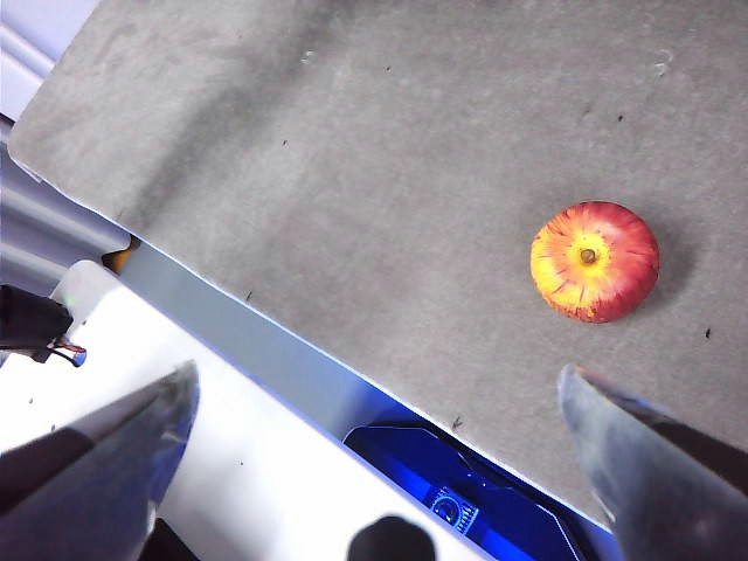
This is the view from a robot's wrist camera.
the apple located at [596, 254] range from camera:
0.30 metres
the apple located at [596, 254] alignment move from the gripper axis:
0.12 metres right and 0.02 metres down
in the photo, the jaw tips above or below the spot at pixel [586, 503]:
above
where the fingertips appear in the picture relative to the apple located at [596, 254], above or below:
below
